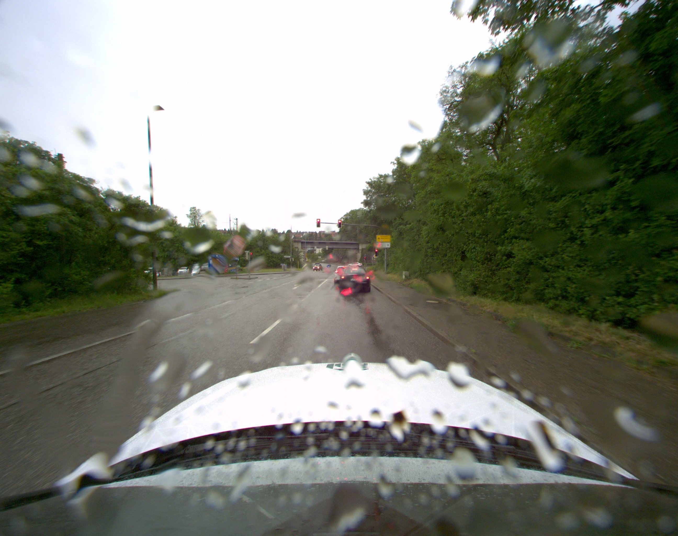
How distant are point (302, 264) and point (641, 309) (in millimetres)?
77637

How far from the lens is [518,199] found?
7986 mm

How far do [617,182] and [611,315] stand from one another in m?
2.68

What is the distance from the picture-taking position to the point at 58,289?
32.1 feet

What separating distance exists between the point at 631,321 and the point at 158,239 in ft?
57.8

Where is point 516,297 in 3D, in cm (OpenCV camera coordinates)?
(542, 95, 797)

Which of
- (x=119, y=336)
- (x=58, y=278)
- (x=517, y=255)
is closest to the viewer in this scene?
(x=119, y=336)

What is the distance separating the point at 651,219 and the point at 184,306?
41.6 ft

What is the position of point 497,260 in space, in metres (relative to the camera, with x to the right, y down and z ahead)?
(5.54, -0.21, 9.13)

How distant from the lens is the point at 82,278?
404 inches

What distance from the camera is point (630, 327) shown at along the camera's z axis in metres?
4.70

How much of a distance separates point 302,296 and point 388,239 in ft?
64.8

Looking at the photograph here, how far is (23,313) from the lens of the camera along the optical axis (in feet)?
26.3

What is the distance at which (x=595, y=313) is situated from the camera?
5.19m

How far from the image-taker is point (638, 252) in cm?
432

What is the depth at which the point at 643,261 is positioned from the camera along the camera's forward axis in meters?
4.24

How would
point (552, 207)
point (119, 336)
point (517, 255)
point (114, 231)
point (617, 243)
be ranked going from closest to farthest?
point (617, 243)
point (119, 336)
point (552, 207)
point (517, 255)
point (114, 231)

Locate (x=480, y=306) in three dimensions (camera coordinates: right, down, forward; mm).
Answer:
(4346, 1257, 8040)

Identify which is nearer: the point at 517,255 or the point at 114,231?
the point at 517,255

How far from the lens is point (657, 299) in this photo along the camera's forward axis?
4.11 metres

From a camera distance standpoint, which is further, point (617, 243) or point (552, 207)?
point (552, 207)

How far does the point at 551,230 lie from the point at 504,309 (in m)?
2.32

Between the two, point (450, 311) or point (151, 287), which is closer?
point (450, 311)
